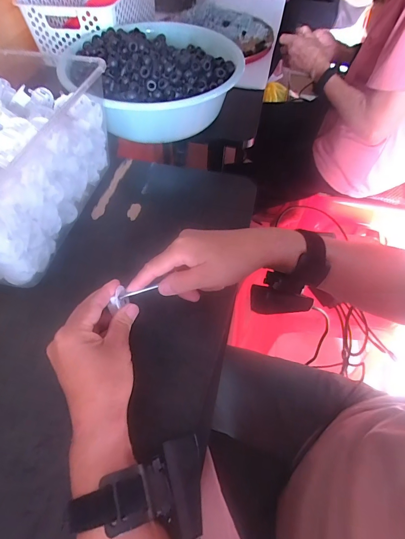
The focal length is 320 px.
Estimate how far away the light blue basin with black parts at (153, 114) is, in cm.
54.7
